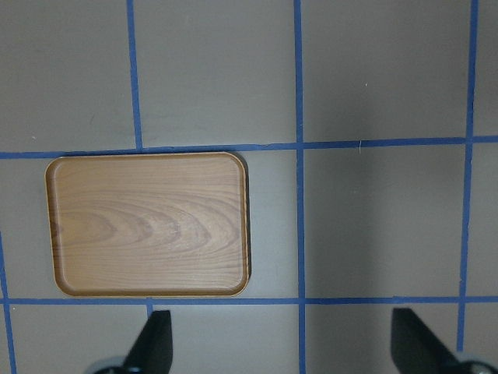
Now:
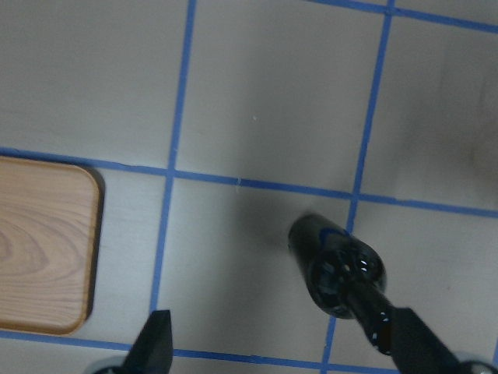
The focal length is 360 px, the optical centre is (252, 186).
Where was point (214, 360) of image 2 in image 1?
[360, 304]
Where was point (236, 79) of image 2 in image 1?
[346, 54]
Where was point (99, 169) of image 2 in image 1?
[240, 152]
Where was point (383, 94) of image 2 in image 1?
[482, 42]
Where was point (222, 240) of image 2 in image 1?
[353, 197]
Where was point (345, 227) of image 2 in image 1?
[463, 169]
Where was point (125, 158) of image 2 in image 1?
[261, 140]
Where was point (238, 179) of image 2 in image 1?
[359, 141]
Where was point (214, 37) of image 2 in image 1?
[321, 23]
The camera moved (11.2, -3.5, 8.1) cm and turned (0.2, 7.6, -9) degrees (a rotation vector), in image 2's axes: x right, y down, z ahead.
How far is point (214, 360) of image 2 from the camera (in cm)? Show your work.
Match in image 1: (360, 304)
Lens distortion: small
With the camera's turn undone = (360, 304) rotated by (-0.2, -7.6, 9) degrees = (291, 314)
Shift in x = 291 − 214 = 77 px
Pixels from centre = 291 − 252 = 39 px
Depth = (focal length × move right − pixels from centre × move ahead) / shift = (360 × 11.2 − 39 × 8.1) / 77 = (4032 − 315.9) / 77 = 3716.1 / 77 = 48.3 cm
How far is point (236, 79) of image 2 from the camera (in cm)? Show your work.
Match in image 1: (346, 54)
Lens distortion: small
With the camera's turn undone = (346, 54) rotated by (-0.2, -7.6, 9) degrees = (315, 71)
Shift in x = 315 − 236 = 79 px
Pixels from centre = 315 − 252 = 63 px
Depth = (focal length × move right − pixels from centre × move ahead) / shift = (360 × 11.2 − 63 × 8.1) / 79 = (4032 − 510.3) / 79 = 3521.7 / 79 = 44.6 cm
